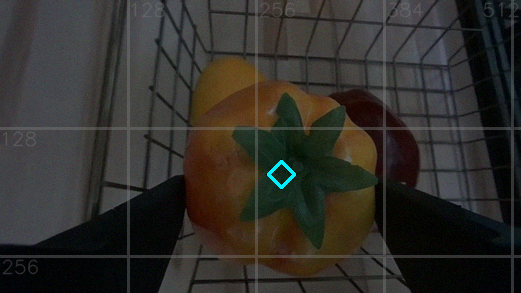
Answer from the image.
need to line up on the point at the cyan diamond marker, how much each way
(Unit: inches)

Left: 0.1 in, up: 0.7 in.

